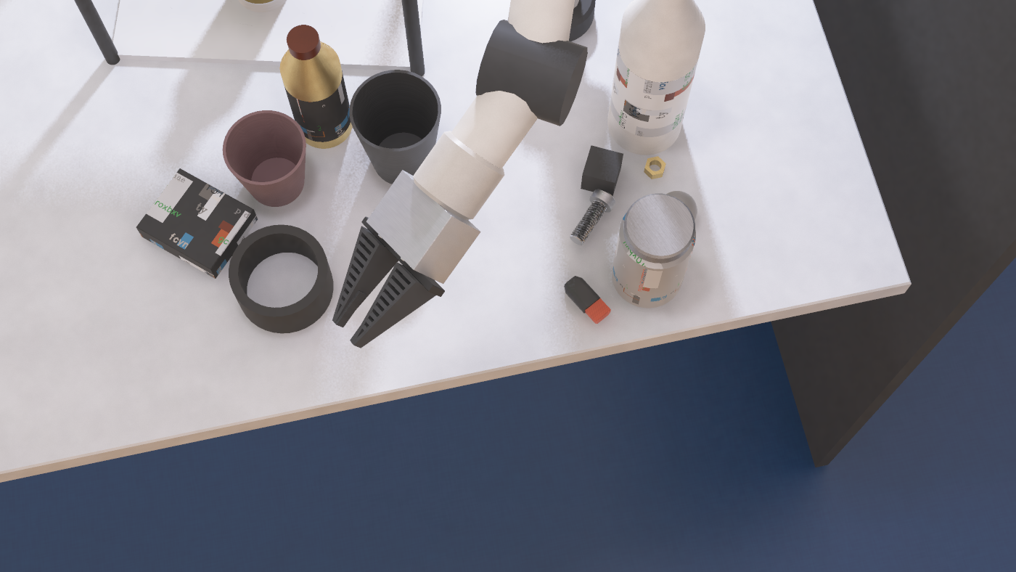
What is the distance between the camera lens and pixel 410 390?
1336 mm

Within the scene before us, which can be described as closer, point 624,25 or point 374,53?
point 624,25

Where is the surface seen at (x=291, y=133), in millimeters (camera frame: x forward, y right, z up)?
(1363, -213, 149)

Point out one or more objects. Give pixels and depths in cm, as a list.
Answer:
- cube [601, 170]: 137.3 cm
- nut [654, 162]: 140.7 cm

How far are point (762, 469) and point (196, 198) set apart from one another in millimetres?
1070

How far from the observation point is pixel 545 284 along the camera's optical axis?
53.76 inches

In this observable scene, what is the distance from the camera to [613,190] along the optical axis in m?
1.385

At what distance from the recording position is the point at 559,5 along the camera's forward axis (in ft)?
3.278

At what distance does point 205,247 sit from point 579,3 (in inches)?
17.98

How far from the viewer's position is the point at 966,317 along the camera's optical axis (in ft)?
7.179

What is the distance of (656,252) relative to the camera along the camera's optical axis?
48.76 inches

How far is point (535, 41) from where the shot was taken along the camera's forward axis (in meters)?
0.995

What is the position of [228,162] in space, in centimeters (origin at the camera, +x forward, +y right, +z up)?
(132.7, -26.8, 11.8)

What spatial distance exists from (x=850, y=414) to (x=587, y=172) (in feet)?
2.279

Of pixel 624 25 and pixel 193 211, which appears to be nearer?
pixel 624 25

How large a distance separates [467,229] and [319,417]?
3.836 feet

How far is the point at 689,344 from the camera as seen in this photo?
7.125 feet
